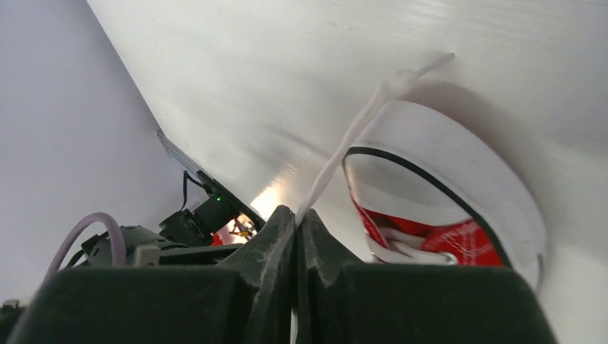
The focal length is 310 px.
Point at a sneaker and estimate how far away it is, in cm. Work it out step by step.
Position in the image: (444, 203)
Edges: (346, 173), (536, 206)
Size in the image = √((536 - 346)² + (206 - 173)²) = 193 px
Real size ≈ 8.6 cm
Depth = focal length × real size / size in the image = 310 × 8.6 / 193 = 13.8 cm
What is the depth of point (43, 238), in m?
0.67
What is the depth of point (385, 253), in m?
0.17
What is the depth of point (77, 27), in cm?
55.1
